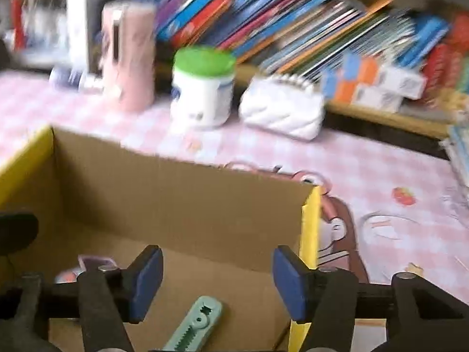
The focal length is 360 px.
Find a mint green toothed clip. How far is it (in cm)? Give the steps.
Location: (195, 322)
Opposite edges: (182, 320), (208, 340)
Apparent size = √((208 - 182)² + (340 - 320)²) = 33 px
Physical size ≈ 2.6 cm
Depth = focal length × physical size / apparent size = 360 × 2.6 / 33 = 28.4 cm
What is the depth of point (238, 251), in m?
0.325
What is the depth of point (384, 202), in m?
0.446
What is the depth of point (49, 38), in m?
0.777
